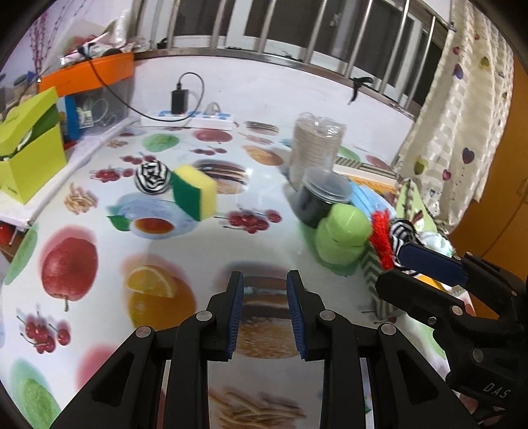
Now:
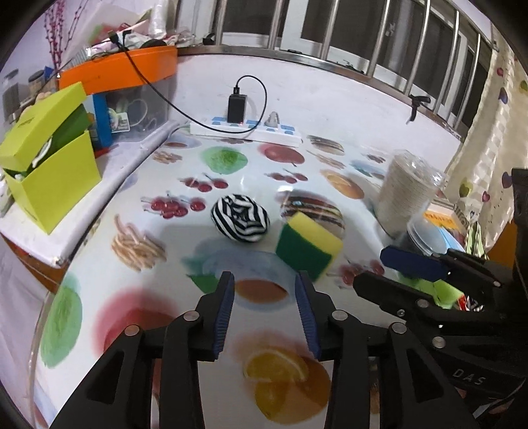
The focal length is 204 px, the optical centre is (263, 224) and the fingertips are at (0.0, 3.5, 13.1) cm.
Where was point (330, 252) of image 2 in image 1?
[199, 188]
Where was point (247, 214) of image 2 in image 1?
[154, 172]
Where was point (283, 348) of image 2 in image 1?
[159, 267]
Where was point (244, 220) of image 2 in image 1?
[154, 178]
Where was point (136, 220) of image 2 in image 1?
[83, 185]
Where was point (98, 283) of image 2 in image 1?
[50, 224]
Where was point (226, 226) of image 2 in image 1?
[140, 183]
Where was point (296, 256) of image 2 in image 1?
[183, 199]
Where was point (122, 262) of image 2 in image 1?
[68, 210]
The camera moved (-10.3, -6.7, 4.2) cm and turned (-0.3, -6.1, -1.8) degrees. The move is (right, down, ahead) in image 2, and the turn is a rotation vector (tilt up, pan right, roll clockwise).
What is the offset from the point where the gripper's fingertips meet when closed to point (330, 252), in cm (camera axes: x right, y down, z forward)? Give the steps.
In image 1: (199, 188)
Lens distortion: small
Without the rotation = (199, 188) rotated by (0.3, 6.1, 1.8) degrees = (223, 186)
Parallax in x = 223 - 330 = -107 px
Pixels from centre = 223 - 263 = -40 px
Depth = (focal length · move right - pixels from centre · move ahead) / parallax = (204 · (-10.3) - (-40) · 4.2) / (-107) = (-2101.2 - (-168)) / (-107) = -1933.2 / (-107) = 18.1 cm
Right of the camera ≈ 6.2 cm
Down from the camera ≈ 2.6 cm
Offset = (right, down, depth) - fingertips = (6.2, 2.6, 18.1) - (0.0, 3.5, 13.1) = (6.2, -0.9, 5.0) cm
Is that point where the fingertips would close? no
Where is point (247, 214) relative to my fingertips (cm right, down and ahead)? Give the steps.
In image 1: (154, 172)
Lens distortion: too large to triangulate
Estimated depth ≈ 21.4 cm
Right of the camera = (x - centre x) · depth / focal length = (247 - 263) · 21.4 / 204 = -1.7 cm
Down from the camera = (y - centre y) · depth / focal length = (214 - 224) · 21.4 / 204 = -1.0 cm
Offset = (right, down, depth) - fingertips = (-1.7, -1.0, 21.4) - (0.0, 3.5, 13.1) = (-1.7, -4.5, 8.3) cm
Is that point where the fingertips would close? no
